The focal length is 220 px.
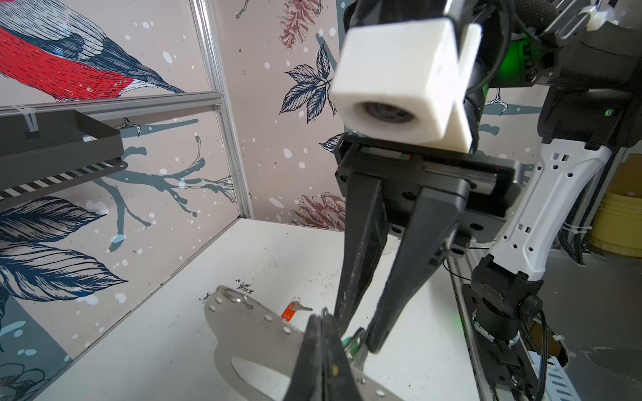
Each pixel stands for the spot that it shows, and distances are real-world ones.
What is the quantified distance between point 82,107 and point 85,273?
0.321 meters

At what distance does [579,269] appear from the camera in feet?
1.780

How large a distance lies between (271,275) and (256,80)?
21.49 inches

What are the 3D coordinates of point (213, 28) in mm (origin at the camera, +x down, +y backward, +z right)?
(-469, -677, -318)

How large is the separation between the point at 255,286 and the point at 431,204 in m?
0.551

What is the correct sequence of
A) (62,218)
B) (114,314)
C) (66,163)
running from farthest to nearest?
(114,314), (62,218), (66,163)

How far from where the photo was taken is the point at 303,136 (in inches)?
28.42

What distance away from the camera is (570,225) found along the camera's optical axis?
0.571m

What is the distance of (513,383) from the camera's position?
1.148 ft

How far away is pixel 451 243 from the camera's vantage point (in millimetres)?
136

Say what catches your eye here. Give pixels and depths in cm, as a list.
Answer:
- red-orange-tagged key (290, 311): 50.3 cm

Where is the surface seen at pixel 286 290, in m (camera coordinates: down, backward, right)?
(0.218, -0.554, -0.081)

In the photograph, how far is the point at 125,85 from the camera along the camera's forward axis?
52.4 cm

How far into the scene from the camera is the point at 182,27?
636 mm

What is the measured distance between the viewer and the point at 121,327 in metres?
0.497

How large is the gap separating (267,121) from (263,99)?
0.211 feet

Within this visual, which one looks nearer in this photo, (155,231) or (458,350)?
(458,350)

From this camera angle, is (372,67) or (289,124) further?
(289,124)
